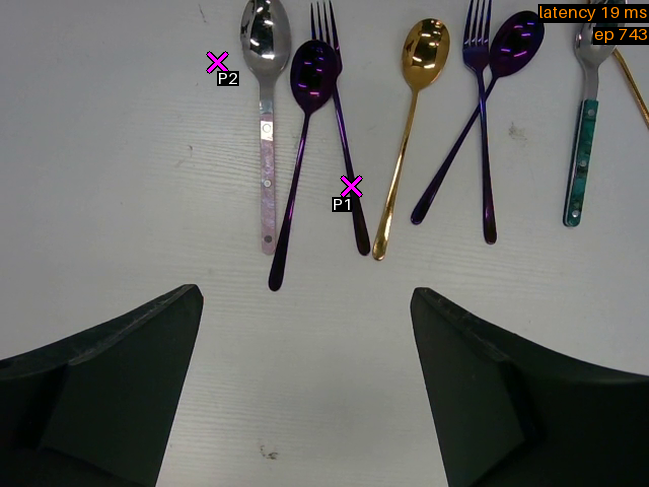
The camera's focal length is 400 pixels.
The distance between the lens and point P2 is 33.3 centimeters.
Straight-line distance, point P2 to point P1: 15.4 centimeters.
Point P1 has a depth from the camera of 33.9 centimeters.
